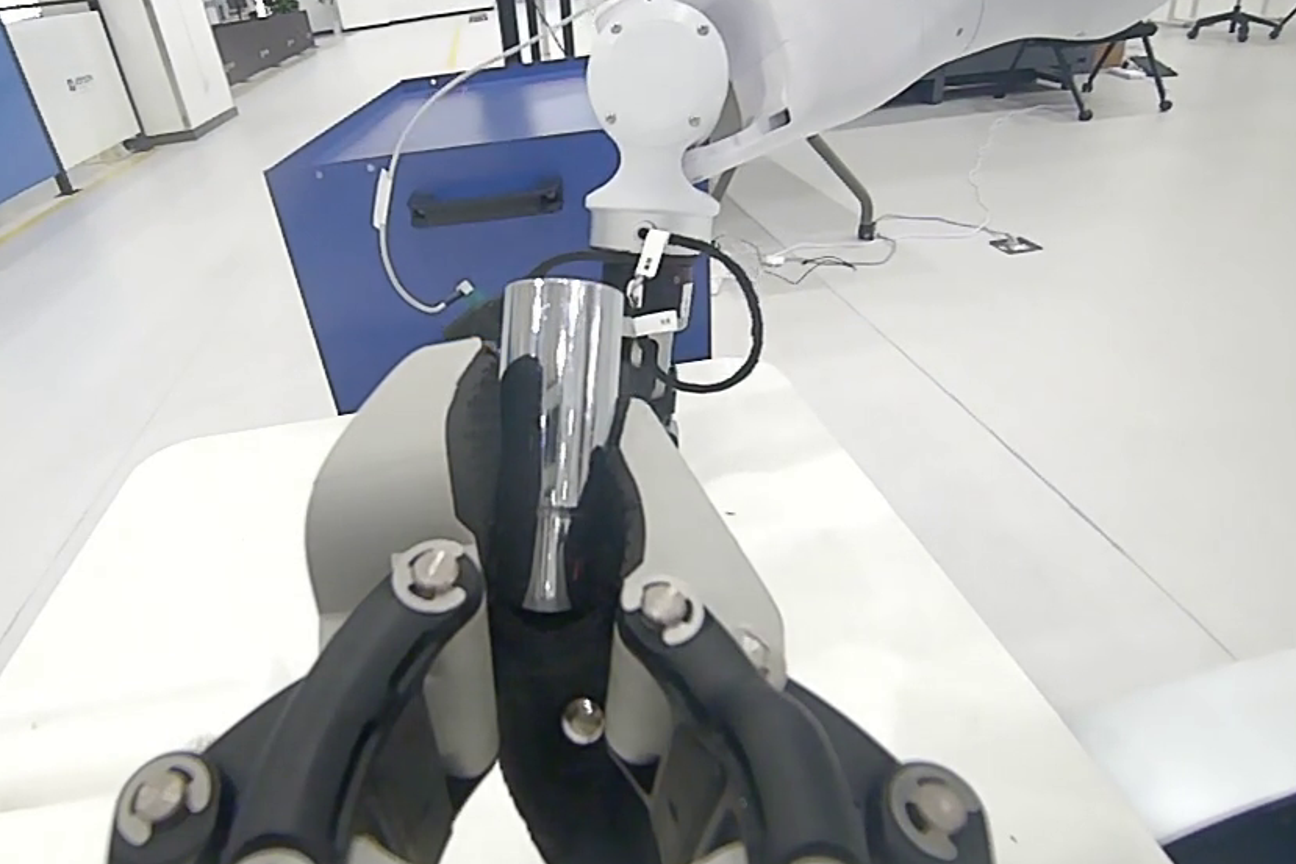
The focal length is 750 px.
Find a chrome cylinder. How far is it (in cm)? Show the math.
Location: (565, 391)
Opposite edges: (542, 612), (566, 278)
Span in the image = sqrt((566 - 542)**2 + (612 - 278)**2) = 335 px
True span ~ 5.5 cm
Depth = focal length * true span / span in the image = 750 * 5.5 / 335 = 12.3 cm
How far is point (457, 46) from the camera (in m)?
6.50
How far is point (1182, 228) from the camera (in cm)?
237.3
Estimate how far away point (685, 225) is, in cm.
42.8
